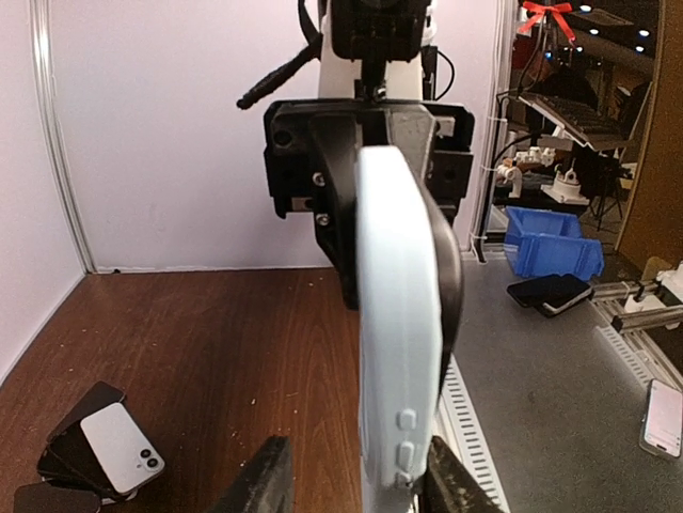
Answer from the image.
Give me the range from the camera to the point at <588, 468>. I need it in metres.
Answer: 0.356
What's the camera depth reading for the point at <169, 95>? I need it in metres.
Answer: 0.632
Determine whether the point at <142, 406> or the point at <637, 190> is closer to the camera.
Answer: point at <142, 406>
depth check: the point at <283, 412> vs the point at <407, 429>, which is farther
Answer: point at <283, 412>
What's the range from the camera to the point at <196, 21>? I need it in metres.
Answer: 0.559
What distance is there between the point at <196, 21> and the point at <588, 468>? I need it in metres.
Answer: 1.006
